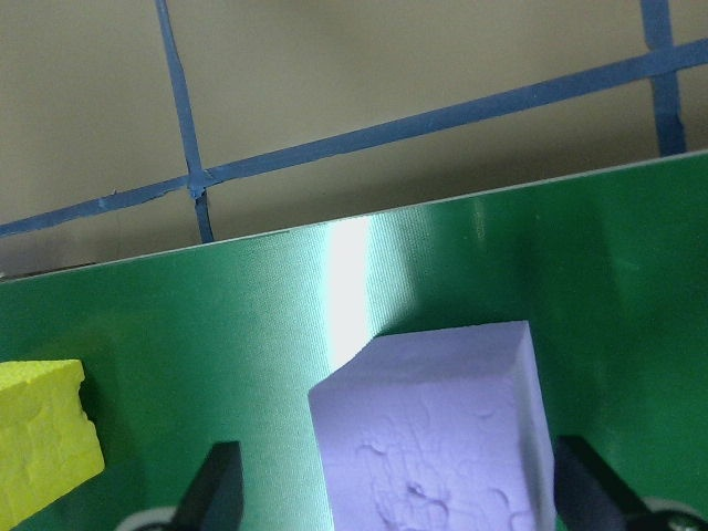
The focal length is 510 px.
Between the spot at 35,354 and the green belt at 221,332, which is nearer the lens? The green belt at 221,332 sits closer.
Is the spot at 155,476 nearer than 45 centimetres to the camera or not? yes
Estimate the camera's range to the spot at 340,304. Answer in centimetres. Close to 20.2 centimetres.
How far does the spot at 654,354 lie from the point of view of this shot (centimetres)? That's 16.4 centimetres.
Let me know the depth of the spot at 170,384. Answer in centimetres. The depth is 24.1 centimetres.
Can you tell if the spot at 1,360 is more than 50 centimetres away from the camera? no
